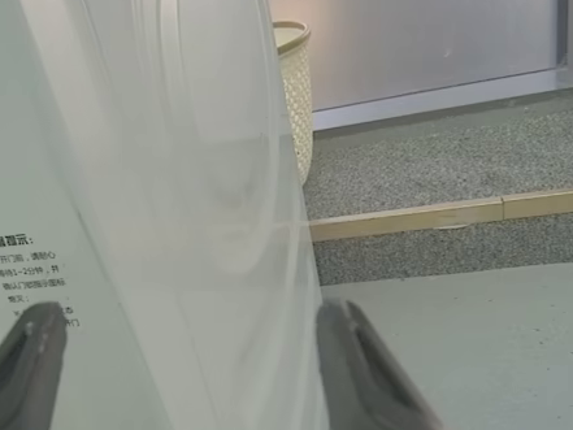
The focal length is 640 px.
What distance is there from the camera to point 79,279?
23.9 cm

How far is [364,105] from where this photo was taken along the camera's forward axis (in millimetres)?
1085

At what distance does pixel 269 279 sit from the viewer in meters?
0.488

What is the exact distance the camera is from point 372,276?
0.900 m

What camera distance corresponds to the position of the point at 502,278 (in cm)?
87.7

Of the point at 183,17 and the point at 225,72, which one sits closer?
the point at 183,17

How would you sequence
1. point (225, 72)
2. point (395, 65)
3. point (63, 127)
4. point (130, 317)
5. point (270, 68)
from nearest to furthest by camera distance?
1. point (63, 127)
2. point (130, 317)
3. point (225, 72)
4. point (270, 68)
5. point (395, 65)

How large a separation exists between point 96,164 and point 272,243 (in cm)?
28.6

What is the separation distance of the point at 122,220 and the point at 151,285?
0.036m

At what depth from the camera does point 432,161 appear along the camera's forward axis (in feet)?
3.131

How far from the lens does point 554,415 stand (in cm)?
68.9

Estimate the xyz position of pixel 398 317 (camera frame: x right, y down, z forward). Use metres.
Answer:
(0.138, 0.129, 0.835)

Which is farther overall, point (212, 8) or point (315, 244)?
point (315, 244)

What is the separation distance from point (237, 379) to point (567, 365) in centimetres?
49.0

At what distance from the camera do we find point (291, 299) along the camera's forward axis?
563mm

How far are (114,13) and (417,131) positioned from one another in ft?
2.684

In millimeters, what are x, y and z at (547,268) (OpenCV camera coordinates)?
(333, 69, 879)

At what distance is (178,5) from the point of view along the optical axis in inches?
13.26

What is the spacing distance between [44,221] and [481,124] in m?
0.890

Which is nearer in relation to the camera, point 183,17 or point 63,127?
point 63,127

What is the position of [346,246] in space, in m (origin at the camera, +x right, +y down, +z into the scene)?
(0.077, 0.041, 0.880)

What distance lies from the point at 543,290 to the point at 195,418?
644mm

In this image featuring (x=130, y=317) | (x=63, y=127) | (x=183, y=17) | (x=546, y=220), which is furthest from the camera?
(x=546, y=220)
